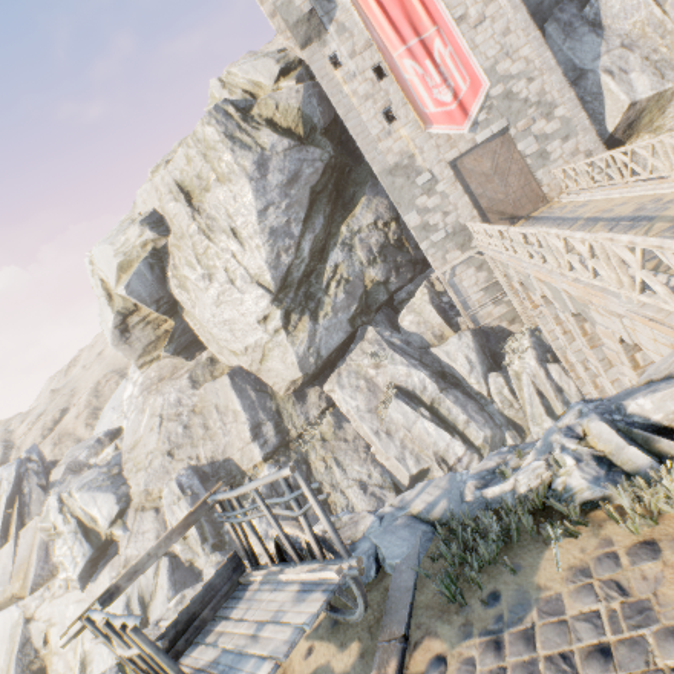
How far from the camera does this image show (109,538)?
25780 millimetres

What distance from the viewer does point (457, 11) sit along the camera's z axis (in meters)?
20.1

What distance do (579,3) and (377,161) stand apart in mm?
12087

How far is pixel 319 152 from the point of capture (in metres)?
23.5

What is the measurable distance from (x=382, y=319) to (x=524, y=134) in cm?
1080

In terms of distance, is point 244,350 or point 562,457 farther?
point 244,350

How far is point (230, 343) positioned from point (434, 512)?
21.3 meters

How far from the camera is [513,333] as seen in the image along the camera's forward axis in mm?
23171

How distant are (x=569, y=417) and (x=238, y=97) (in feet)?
85.7

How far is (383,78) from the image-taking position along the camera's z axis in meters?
21.2

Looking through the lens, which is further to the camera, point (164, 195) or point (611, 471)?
point (164, 195)

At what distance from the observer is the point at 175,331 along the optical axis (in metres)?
28.9

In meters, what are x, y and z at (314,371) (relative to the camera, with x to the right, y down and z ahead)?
(-1.08, 1.56, 24.26)

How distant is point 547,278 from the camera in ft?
38.9

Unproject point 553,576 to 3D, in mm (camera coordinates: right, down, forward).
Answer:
(1775, 1934, 4156)

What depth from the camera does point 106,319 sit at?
101 feet

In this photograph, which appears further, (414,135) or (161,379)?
(161,379)

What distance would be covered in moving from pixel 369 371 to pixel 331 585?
64.1 feet

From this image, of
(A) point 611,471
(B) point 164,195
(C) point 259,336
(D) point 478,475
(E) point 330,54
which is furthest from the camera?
(B) point 164,195

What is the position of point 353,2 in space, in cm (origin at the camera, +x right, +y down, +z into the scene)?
(70, -1482, 2042)

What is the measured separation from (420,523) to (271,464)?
18778 millimetres

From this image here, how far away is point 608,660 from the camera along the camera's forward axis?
131 inches

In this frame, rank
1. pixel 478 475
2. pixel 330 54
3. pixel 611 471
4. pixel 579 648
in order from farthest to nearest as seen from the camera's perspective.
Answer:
pixel 330 54 > pixel 478 475 > pixel 611 471 > pixel 579 648
